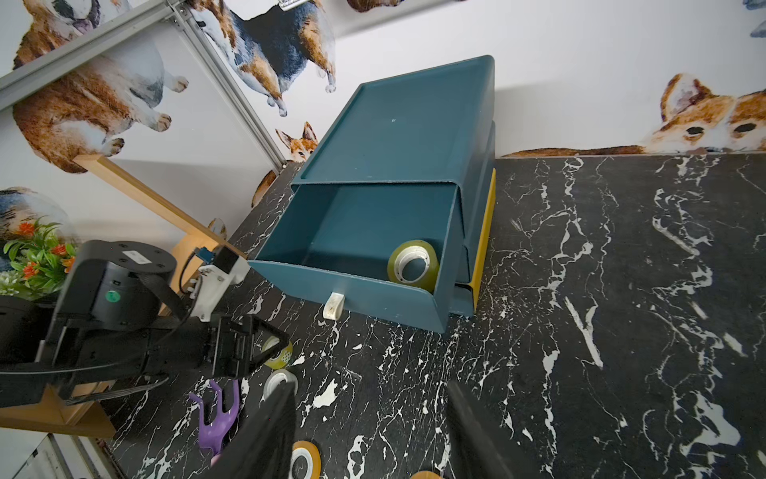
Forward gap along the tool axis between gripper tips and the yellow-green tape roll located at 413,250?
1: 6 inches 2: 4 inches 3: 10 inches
1
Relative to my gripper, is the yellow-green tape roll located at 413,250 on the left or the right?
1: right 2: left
1
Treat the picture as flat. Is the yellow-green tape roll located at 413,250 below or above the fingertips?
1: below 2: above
2
